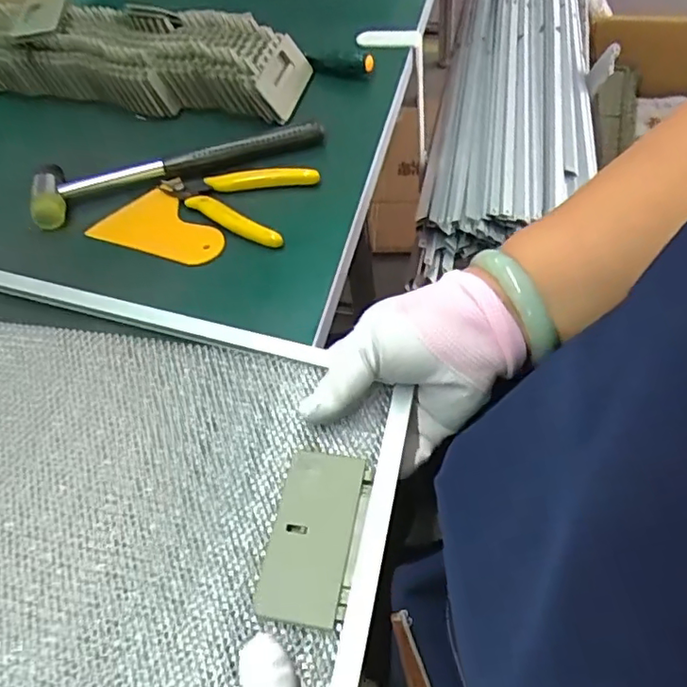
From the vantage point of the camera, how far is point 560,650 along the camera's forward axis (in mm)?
164

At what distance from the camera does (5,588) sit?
0.30m

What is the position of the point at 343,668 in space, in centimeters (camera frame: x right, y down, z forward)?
(0.0, 14.5, 26.4)

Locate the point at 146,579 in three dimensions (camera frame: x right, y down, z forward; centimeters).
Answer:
(-9.8, 11.8, 29.6)

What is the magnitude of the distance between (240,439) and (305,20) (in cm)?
56.0

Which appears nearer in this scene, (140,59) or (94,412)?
(94,412)

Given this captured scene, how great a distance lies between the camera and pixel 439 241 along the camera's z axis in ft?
2.08

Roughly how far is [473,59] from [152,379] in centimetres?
61.5

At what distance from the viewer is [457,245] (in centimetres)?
63.5

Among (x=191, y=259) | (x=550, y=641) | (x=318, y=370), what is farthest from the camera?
(x=191, y=259)

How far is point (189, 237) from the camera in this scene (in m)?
0.44

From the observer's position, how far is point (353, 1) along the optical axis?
0.67 m

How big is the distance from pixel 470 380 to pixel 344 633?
5.50 inches

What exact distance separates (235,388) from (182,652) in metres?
0.14

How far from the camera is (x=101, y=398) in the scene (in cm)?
36.3

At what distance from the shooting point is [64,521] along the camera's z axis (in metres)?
0.32

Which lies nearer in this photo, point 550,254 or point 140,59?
point 550,254

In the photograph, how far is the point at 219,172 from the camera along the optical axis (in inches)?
19.16

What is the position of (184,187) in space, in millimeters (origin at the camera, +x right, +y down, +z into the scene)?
(-125, -123, 468)

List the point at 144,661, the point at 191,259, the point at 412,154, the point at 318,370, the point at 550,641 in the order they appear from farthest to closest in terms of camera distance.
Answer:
the point at 412,154, the point at 191,259, the point at 318,370, the point at 144,661, the point at 550,641

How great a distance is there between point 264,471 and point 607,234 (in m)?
0.22

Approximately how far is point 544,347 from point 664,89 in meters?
0.92
